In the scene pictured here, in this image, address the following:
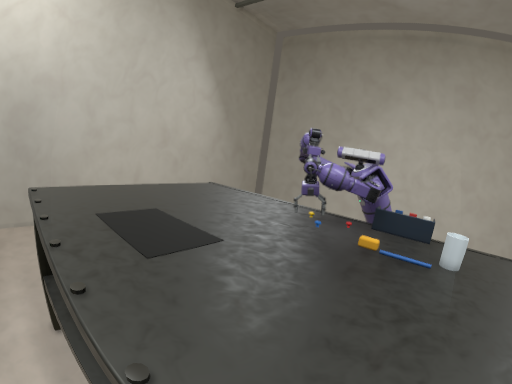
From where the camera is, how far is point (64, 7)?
214.2cm

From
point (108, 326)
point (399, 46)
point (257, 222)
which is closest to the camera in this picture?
point (108, 326)

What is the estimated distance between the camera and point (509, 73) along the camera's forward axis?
2856 millimetres

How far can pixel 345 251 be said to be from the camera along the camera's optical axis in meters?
0.925

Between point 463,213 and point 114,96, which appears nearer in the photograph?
point 114,96

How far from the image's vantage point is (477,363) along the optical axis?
29.8 centimetres

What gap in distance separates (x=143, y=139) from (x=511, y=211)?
645.5 cm

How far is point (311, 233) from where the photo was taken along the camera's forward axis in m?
1.114

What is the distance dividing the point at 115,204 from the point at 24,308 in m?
1.259

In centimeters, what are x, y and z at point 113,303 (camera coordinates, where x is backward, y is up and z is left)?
(-42.3, -21.6, 27.6)

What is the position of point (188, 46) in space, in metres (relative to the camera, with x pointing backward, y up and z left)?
(-3.894, 2.488, 1.154)

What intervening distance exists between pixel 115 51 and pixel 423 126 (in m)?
5.322

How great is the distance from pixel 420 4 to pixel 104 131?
549.5cm

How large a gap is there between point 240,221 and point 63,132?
3.013m

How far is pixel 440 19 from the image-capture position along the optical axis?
3.212 meters

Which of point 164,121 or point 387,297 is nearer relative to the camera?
point 387,297

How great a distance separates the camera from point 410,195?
171.44 inches

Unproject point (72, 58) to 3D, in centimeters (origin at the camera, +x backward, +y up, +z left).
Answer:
(-250.5, 174.0, 239.2)

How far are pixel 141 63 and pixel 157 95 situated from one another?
1.916 feet

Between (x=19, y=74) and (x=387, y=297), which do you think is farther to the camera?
(x=19, y=74)

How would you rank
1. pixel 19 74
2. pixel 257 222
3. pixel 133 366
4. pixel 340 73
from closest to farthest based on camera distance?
pixel 133 366 → pixel 257 222 → pixel 19 74 → pixel 340 73

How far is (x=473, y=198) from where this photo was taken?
3.582 metres

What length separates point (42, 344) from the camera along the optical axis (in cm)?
99.9
